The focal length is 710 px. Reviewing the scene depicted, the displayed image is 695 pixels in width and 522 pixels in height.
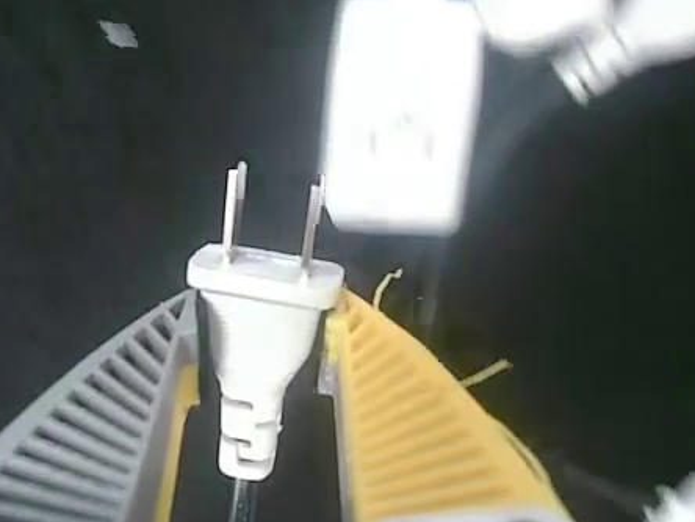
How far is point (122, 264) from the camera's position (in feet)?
0.558

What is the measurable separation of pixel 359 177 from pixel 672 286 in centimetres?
8.5

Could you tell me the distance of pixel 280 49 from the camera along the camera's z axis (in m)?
0.147

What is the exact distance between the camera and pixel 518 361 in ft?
0.617

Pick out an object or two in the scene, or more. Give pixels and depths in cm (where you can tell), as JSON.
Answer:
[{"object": "two-prong plug", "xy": [262, 295]}, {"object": "outlet socket", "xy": [406, 116], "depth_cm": 14.6}]

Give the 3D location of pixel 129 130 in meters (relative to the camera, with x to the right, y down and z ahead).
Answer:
(-0.049, -0.029, 0.155)

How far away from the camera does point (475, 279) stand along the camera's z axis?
0.573 ft

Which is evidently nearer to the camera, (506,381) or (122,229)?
(122,229)

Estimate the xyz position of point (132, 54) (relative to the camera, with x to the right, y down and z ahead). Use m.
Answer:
(-0.046, -0.044, 0.147)

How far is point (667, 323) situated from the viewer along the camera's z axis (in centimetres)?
18.7

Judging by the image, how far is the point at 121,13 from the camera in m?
0.143

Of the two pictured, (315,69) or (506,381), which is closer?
(315,69)

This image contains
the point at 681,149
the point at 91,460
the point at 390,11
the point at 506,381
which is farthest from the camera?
the point at 506,381

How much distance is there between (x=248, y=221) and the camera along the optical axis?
165 mm

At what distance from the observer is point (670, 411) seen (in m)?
0.200

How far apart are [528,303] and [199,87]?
9.4 cm

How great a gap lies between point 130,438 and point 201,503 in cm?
12.2
